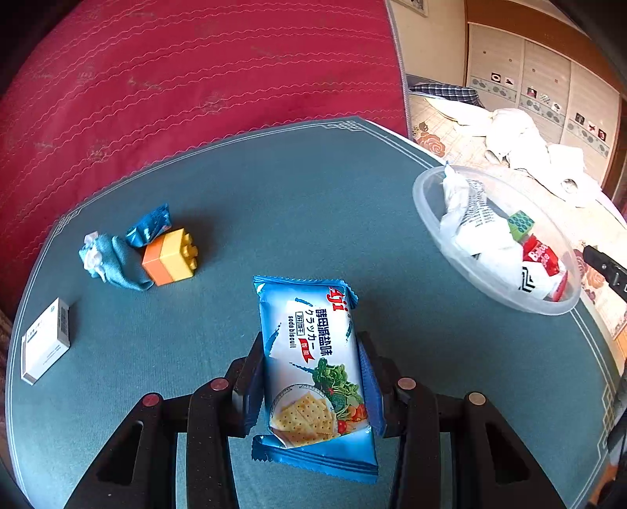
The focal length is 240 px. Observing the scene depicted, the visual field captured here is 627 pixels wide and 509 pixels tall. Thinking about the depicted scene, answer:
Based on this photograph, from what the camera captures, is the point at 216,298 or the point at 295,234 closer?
the point at 216,298

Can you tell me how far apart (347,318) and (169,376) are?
131 millimetres

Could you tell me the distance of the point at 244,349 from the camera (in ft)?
0.506

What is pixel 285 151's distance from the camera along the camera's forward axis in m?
0.353

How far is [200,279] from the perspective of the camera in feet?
0.633

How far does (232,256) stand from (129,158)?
1.642 feet

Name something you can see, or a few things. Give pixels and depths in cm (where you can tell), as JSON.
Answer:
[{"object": "white cardboard box", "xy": [45, 341]}, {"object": "small blue crinkled wrapper", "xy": [151, 225], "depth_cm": 17.0}, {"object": "clear round plastic bowl", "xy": [427, 211]}, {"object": "bundled teal cloth", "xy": [114, 258], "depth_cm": 15.3}, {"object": "teal cloth-covered worktop", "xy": [274, 203], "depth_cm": 25.8}]

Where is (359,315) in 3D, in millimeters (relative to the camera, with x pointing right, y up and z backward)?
(32, -28, -168)

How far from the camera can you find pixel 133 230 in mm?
159

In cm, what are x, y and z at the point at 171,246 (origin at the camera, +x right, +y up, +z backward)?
(-11.9, 2.5, -17.5)

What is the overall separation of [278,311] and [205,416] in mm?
62

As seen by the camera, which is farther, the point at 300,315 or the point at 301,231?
the point at 301,231

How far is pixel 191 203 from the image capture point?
0.271m

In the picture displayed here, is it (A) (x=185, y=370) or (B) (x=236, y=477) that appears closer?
(B) (x=236, y=477)

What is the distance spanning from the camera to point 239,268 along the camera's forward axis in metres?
0.199

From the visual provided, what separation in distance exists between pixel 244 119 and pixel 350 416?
624mm

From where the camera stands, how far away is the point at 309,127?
435mm

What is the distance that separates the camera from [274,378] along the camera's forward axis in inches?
3.71
